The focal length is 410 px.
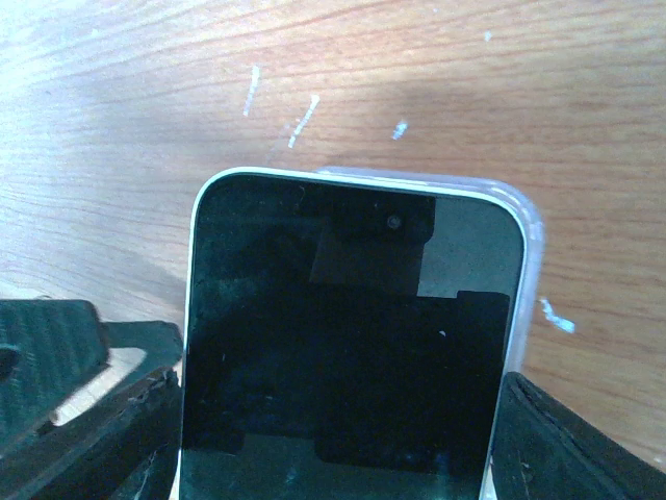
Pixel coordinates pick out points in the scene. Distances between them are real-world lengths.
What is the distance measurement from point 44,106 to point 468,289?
287mm

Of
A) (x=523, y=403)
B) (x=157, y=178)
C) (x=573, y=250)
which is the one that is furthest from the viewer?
(x=157, y=178)

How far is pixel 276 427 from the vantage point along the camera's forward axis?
0.090 m

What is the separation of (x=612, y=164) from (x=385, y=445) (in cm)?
8.4

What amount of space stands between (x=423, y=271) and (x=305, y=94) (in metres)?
0.089

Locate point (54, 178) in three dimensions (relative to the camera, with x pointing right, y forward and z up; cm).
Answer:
(-17.0, 24.7, 4.2)

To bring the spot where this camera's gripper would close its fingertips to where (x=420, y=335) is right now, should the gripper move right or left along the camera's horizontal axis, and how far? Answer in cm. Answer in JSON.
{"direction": "right", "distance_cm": 1.7}

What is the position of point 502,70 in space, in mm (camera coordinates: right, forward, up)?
(46, 109, 48)

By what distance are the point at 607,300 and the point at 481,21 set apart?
81mm

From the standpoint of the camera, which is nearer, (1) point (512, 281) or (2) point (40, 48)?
(1) point (512, 281)

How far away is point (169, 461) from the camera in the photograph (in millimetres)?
89

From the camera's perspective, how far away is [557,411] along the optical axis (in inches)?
2.87

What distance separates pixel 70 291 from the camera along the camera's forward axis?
0.238 m

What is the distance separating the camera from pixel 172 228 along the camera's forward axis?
0.186 meters

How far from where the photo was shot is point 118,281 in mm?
210

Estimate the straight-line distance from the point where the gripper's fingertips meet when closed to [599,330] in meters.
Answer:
0.065

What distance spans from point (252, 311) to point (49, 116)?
246 mm

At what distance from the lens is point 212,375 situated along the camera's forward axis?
0.292 feet

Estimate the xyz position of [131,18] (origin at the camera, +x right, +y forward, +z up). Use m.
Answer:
(-0.101, 0.202, 0.115)

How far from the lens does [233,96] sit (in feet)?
0.537

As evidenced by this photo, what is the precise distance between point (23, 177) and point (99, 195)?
0.099m

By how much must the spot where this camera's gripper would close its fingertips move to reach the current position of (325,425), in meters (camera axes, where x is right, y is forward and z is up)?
(-0.003, -0.007, -0.006)

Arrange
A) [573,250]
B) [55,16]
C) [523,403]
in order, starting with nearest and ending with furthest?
[523,403], [573,250], [55,16]

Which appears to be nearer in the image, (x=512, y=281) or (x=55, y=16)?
(x=512, y=281)

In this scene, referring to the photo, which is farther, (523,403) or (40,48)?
(40,48)

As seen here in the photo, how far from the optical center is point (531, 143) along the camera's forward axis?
0.106 m

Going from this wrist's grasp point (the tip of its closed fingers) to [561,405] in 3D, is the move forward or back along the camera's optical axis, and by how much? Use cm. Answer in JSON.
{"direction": "back", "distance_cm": 2.0}
